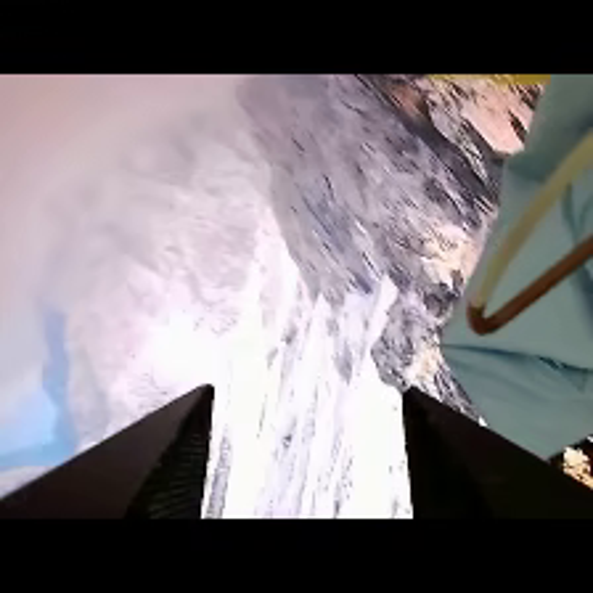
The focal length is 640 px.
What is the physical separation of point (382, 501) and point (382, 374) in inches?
3.17

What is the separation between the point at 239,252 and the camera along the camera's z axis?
0.442 meters

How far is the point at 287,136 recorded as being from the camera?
1.484 feet

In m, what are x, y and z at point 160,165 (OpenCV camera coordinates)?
(-0.087, -0.101, 0.461)

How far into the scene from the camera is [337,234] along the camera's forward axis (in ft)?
1.430

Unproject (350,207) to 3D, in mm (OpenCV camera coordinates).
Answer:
(49, -67, 438)

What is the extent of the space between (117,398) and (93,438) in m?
0.033

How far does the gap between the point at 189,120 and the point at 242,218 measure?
8.6 centimetres

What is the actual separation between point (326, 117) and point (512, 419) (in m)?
0.239

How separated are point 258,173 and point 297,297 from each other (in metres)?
0.095

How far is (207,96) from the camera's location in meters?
0.466

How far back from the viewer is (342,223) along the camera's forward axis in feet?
1.432

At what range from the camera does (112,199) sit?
1.516 ft

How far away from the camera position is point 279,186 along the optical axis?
447 millimetres

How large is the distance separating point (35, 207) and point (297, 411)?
9.65 inches

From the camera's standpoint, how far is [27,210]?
470mm

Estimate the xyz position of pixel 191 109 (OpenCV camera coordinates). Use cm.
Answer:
(-6.5, -14.3, 46.6)

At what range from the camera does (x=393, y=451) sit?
405mm
